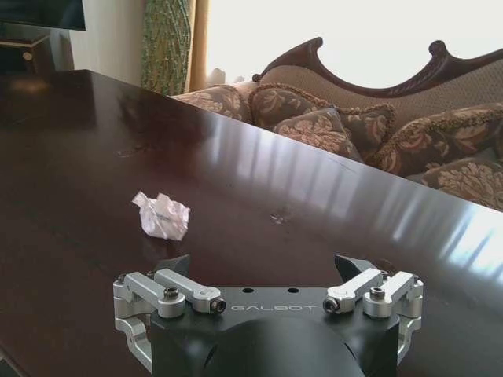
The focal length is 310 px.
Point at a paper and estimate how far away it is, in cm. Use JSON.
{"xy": [163, 217], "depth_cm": 26.6}
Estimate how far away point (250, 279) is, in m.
0.249
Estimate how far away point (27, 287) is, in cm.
21.3
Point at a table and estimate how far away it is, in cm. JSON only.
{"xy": [79, 158], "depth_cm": 37.3}
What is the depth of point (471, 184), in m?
1.083
